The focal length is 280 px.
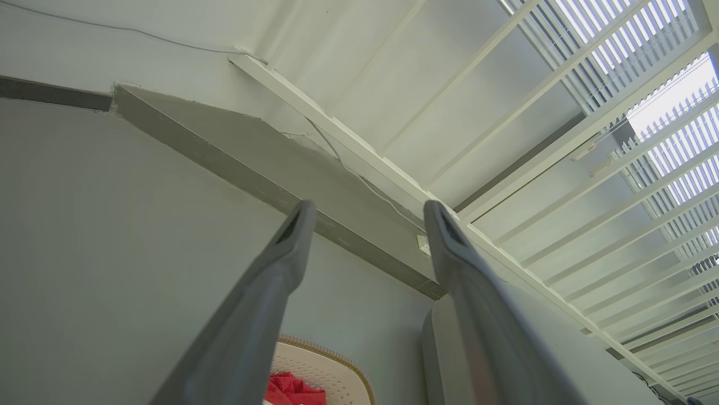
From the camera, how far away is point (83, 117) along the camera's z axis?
549 mm

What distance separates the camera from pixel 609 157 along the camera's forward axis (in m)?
0.859

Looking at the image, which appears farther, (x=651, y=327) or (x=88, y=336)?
(x=651, y=327)

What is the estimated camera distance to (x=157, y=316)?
0.429 metres

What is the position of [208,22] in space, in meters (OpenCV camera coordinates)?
(-0.316, -0.361, 0.565)

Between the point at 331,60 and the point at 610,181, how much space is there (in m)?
1.012

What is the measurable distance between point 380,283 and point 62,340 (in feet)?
2.279

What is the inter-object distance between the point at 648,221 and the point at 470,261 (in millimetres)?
1379

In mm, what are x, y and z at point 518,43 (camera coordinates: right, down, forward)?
(505, -470, 836)

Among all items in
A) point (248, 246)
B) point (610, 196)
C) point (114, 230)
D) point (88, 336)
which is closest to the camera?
point (88, 336)

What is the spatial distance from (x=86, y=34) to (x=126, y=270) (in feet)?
1.423

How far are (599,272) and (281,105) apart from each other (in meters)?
1.418

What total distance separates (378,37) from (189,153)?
627 mm

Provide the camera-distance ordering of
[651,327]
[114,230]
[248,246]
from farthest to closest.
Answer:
1. [651,327]
2. [248,246]
3. [114,230]

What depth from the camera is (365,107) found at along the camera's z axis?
978 millimetres

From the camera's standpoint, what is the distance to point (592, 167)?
89.5 centimetres

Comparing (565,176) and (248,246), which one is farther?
(565,176)

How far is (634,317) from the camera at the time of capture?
122.8 cm

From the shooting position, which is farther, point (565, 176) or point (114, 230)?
point (565, 176)

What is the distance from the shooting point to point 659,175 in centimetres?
86.2

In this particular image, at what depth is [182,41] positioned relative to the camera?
0.567m

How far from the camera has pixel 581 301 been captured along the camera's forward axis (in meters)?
1.184

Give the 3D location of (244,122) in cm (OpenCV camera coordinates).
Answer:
(-33.3, -20.5, 79.7)
